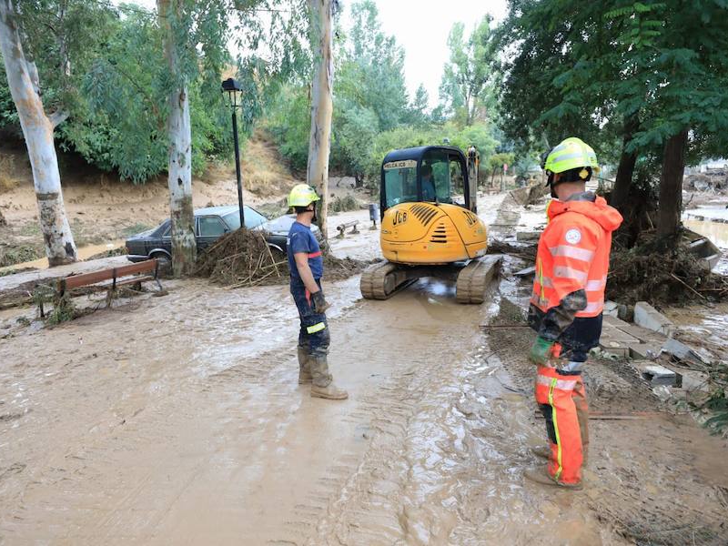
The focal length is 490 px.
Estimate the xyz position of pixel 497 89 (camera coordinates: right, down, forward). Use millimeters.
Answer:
(3885, -5353, 14319)

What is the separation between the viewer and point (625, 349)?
5.44 m

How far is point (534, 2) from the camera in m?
11.4

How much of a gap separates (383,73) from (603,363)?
46578mm

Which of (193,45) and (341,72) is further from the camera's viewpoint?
(341,72)

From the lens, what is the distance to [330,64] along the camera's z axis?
37.4 ft

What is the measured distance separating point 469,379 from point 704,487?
2.20 meters

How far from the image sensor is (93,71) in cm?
923

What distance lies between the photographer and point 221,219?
38.2ft

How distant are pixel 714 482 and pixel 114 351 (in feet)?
20.7

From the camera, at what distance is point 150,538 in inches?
111

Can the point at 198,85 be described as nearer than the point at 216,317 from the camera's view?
No

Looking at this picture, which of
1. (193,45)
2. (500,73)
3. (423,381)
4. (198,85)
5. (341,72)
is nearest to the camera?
(423,381)

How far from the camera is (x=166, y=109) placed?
10358 millimetres

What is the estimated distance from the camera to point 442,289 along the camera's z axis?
9258mm

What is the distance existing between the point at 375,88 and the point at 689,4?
43.1 metres

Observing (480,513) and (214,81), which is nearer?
(480,513)

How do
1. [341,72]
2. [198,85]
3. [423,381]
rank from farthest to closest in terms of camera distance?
[341,72]
[198,85]
[423,381]

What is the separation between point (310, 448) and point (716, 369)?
390 centimetres

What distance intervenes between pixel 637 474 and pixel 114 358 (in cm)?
561

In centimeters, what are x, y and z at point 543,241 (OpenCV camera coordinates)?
(110, -19, 302)

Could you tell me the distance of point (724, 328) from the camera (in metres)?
7.18

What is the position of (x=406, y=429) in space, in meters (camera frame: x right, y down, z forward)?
(0.35, 1.29, 4.04)
